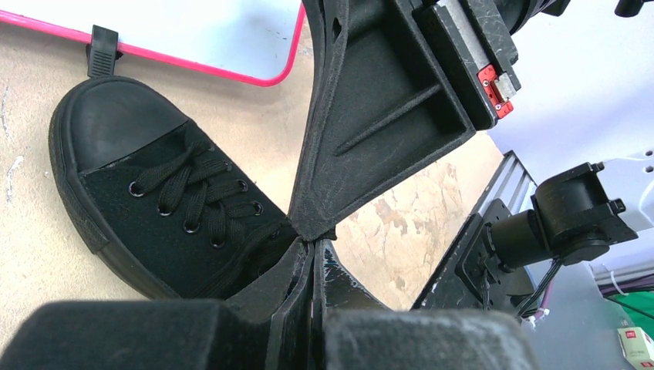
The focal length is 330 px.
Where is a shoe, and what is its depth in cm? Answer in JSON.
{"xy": [178, 221], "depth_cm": 17.7}
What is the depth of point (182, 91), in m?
0.261
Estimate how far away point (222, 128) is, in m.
0.269
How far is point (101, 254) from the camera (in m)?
0.172
